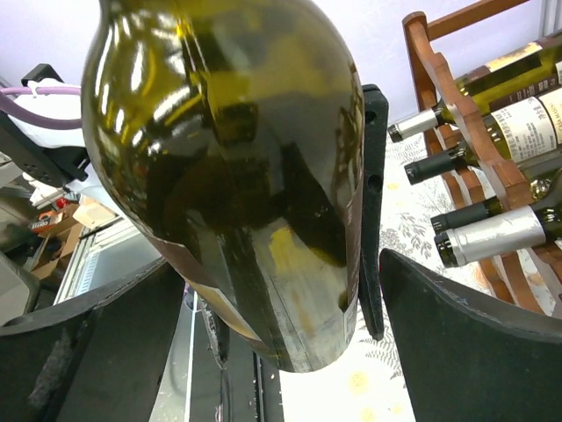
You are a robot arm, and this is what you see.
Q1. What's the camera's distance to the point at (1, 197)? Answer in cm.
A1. Around 271.6 cm

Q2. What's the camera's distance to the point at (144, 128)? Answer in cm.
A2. Around 6.7 cm

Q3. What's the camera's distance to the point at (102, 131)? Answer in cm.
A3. Around 7.4 cm

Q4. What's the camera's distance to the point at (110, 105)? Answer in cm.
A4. Around 7.0 cm

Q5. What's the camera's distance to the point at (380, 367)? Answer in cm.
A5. Around 47.0 cm

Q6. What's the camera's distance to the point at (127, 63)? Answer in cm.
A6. Around 6.3 cm

